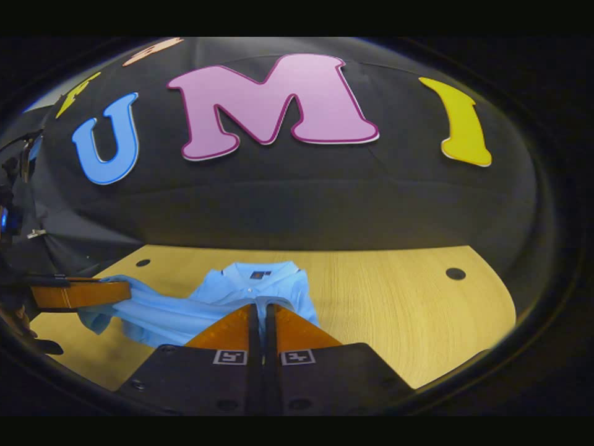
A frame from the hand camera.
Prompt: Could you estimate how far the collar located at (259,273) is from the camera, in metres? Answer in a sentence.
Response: From where the picture was taken, the collar located at (259,273) is about 0.410 m away.

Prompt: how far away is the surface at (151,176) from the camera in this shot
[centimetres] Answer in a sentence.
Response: The distance between the lens and the surface at (151,176) is 35.8 cm.

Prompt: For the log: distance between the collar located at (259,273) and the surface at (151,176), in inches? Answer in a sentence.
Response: The real-world distance between the collar located at (259,273) and the surface at (151,176) is approximately 15.7 in.

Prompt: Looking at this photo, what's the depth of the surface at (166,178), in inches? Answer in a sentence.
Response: In camera coordinates, the surface at (166,178) has a depth of 14.4 in.

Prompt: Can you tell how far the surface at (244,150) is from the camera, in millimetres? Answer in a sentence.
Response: The surface at (244,150) lies at roughly 329 mm from the camera.

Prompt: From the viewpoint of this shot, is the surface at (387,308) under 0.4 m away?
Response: Yes

